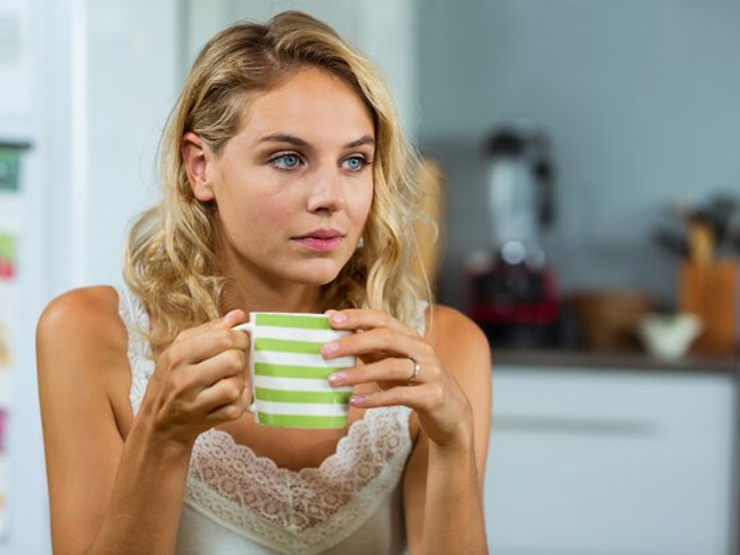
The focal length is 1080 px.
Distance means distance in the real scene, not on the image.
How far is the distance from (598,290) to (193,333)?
2.54m

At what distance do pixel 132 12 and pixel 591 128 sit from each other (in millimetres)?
1829

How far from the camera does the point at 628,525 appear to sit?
284 centimetres

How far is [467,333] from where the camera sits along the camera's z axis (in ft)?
4.74

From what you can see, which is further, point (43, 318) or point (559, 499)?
point (559, 499)

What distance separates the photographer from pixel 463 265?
3.49m

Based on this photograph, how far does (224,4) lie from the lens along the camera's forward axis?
6.97ft

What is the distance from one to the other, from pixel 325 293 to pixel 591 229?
2135mm

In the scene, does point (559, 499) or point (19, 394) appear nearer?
point (19, 394)

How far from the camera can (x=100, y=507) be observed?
119cm

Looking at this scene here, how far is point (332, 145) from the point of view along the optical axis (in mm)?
1156

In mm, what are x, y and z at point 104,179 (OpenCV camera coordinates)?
(-471, -175, 1908)

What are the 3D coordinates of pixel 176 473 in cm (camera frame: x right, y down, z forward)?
(-19, 20, 108)

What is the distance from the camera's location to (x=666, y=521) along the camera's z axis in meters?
2.82

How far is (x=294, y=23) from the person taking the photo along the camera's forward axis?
127 cm

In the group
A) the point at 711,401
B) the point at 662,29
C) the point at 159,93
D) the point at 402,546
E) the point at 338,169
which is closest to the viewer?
the point at 338,169

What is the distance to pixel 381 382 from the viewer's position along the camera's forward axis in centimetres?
105

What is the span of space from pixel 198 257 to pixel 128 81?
2.40ft

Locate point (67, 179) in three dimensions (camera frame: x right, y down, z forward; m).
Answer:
(-0.55, -0.18, 1.94)

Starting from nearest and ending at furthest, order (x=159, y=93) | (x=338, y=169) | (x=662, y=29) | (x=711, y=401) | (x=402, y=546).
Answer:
(x=338, y=169) → (x=402, y=546) → (x=159, y=93) → (x=711, y=401) → (x=662, y=29)

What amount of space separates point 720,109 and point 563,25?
55cm

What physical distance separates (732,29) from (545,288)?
0.99 meters

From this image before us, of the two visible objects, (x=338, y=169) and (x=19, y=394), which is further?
(x=19, y=394)
